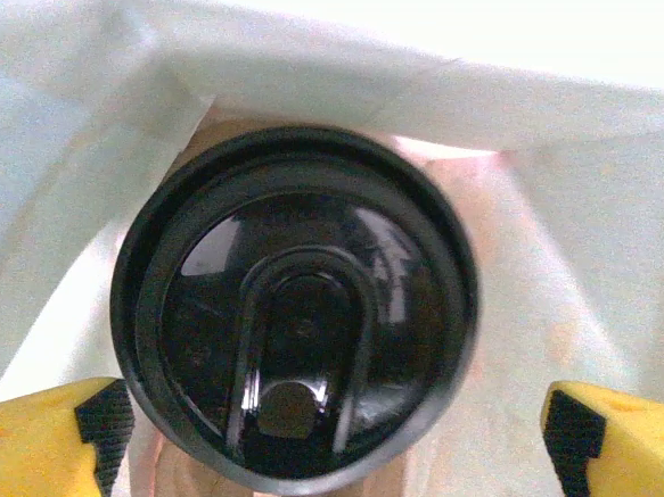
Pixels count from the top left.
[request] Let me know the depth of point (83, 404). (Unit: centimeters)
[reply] About 8 centimeters.
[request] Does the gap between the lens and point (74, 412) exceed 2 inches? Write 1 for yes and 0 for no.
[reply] 1
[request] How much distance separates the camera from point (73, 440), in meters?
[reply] About 0.08 meters.
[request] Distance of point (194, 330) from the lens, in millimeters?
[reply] About 123 millimeters.
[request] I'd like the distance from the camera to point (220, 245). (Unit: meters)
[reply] About 0.12 meters.
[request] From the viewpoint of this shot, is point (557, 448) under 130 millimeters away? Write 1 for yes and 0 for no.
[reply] 1
